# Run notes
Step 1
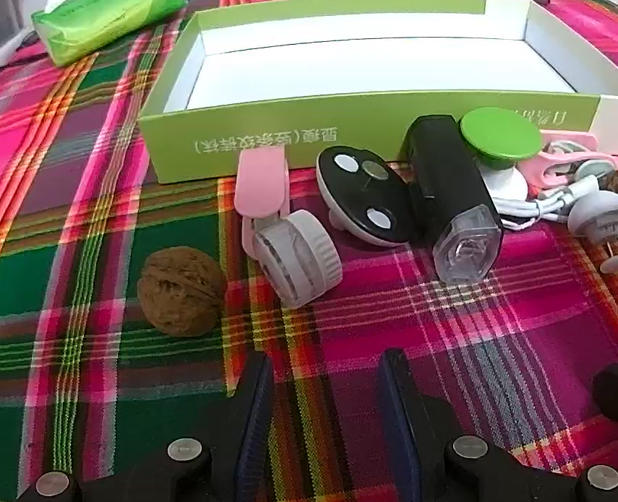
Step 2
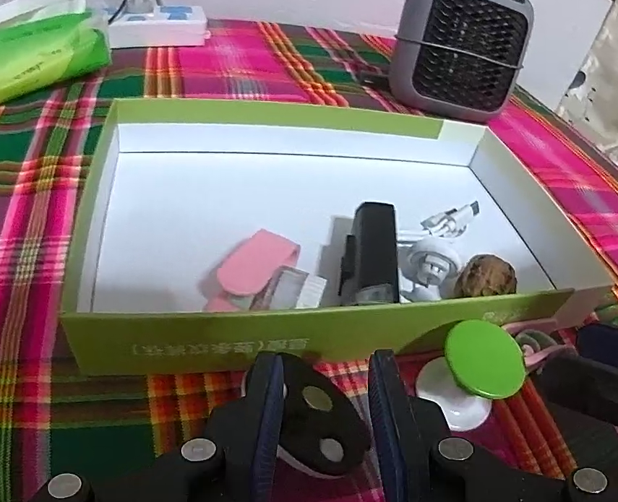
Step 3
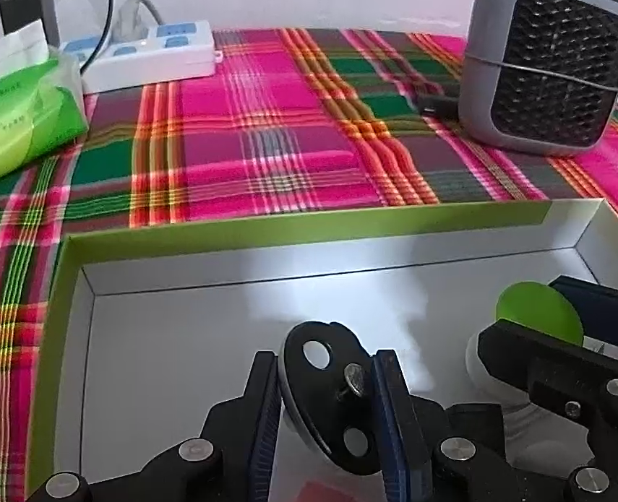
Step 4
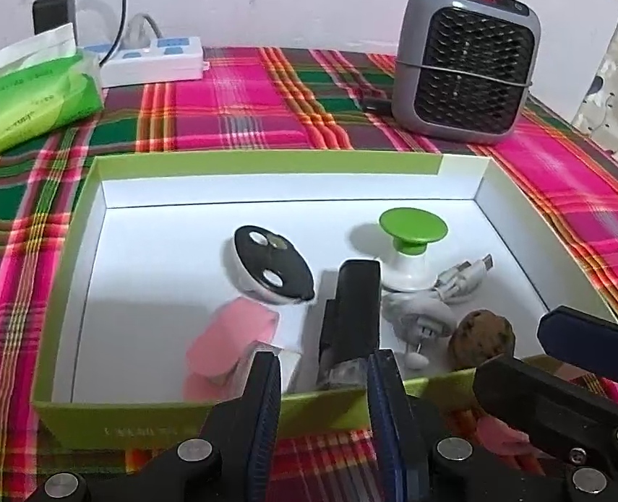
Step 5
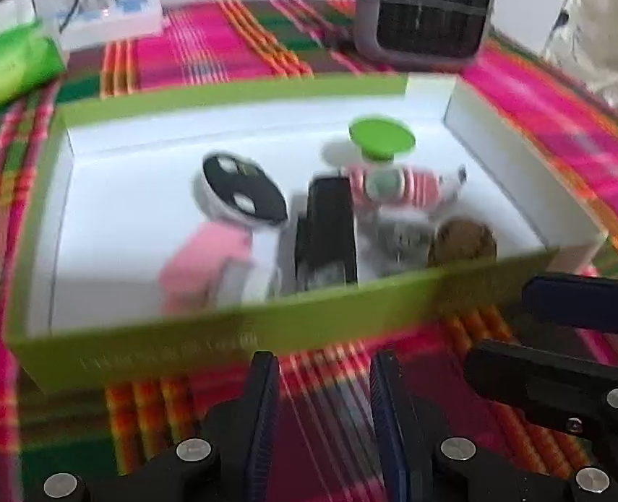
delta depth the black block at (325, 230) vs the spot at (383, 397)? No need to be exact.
The gap is 7cm.
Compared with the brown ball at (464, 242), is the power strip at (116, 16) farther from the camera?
Yes
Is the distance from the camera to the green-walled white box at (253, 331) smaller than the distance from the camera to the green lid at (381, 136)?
Yes
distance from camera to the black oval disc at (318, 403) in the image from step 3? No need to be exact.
11cm.
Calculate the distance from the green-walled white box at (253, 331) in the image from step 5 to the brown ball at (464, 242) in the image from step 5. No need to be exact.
Best guess: 9cm.
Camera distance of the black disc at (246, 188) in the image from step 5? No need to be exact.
Somewhere near 19cm.
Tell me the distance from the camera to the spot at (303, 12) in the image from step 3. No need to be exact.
The depth is 43cm.
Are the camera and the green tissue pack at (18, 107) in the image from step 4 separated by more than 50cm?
No
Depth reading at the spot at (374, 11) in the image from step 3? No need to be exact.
That's 44cm.
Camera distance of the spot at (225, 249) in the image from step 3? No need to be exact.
Estimated at 16cm.
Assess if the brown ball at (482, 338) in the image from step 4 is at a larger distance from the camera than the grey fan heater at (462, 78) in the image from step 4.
No
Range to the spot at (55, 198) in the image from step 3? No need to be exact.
Estimated at 21cm.
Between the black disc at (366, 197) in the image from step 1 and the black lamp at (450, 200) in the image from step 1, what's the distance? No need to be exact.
Looks like 3cm.
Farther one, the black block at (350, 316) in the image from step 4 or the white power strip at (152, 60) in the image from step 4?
I think the white power strip.
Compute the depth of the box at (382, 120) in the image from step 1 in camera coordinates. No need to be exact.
The camera is 17cm from the box at (382, 120) in the image from step 1.
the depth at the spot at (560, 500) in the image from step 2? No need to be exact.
Close to 6cm.
